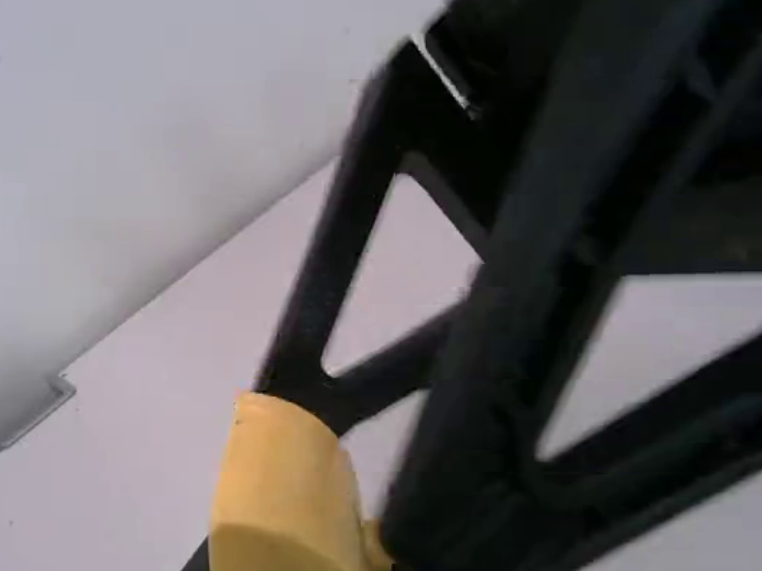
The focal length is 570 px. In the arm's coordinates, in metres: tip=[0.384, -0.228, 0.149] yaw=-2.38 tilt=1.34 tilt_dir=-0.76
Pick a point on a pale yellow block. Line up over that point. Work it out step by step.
Pale yellow block: pixel (290, 551)
Where the gripper would land: (318, 542)
Gap right in the image ≈ 0.003 m
Gap up in the image ≈ -0.018 m
Image right, in the arm's axes = (cos(yaw), sin(yaw)) = (cos(-2.38), sin(-2.38)) = (-0.724, -0.690)
Image up, in the arm's axes = (-sin(yaw), cos(yaw)) = (0.690, -0.724)
Move = gap right × image right + gap up × image up = 0.003 × (-0.724, -0.690) + (-0.018) × (0.690, -0.724) = (-0.015, 0.011) m
Target = tip + move = (0.384, -0.228) + (-0.015, 0.011) = (0.369, -0.217) m
Length of the move = √((-0.015)² + 0.011²) = 0.019 m
Already lined up (within 0.02 m)? 0.019 < 0.02, so yes
